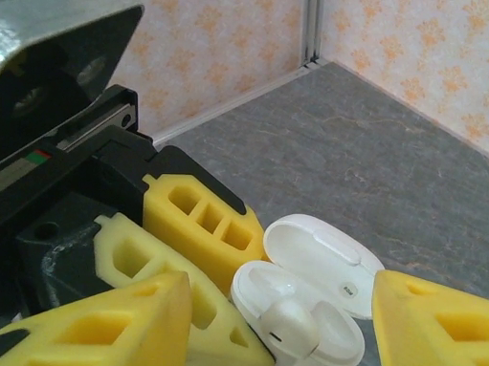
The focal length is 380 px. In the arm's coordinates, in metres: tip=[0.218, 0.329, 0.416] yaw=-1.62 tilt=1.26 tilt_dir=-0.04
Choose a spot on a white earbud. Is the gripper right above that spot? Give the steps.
White earbud: pixel (289, 325)
Spot straight below the gripper: (283, 310)
Gap right in the picture ≈ 0.002 m
Gap up in the picture ≈ -0.003 m
Picture right, in the arm's axes = (cos(yaw), sin(yaw)) = (cos(-1.62), sin(-1.62)) = (-0.049, -0.999)
Picture up, in the arm's axes = (-sin(yaw), cos(yaw)) = (0.999, -0.049)
Move = gap right × picture right + gap up × picture up = 0.002 × (-0.049, -0.999) + (-0.003) × (0.999, -0.049) = (-0.003, -0.002) m
Goal = tip + move = (0.218, 0.329) + (-0.003, -0.002) = (0.215, 0.327) m
Distance to move = √((-0.003)² + (-0.002)²) = 0.004 m
Lined up (within 0.02 m)? 0.004 < 0.02, so yes
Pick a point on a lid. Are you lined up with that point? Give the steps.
Lid: pixel (308, 247)
Spot straight below the gripper: (283, 310)
Gap right in the picture ≈ 0.009 m
Gap up in the picture ≈ 0.025 m
Picture right, in the arm's axes = (cos(yaw), sin(yaw)) = (cos(-1.62), sin(-1.62)) = (-0.049, -0.999)
Picture up, in the arm's axes = (-sin(yaw), cos(yaw)) = (0.999, -0.049)
Move = gap right × picture right + gap up × picture up = 0.009 × (-0.049, -0.999) + 0.025 × (0.999, -0.049) = (0.025, -0.010) m
Goal = tip + move = (0.218, 0.329) + (0.025, -0.010) = (0.243, 0.319) m
Distance to move = √(0.025² + (-0.010)²) = 0.027 m
Lined up (within 0.02 m)? 0.027 ≥ 0.02, so no
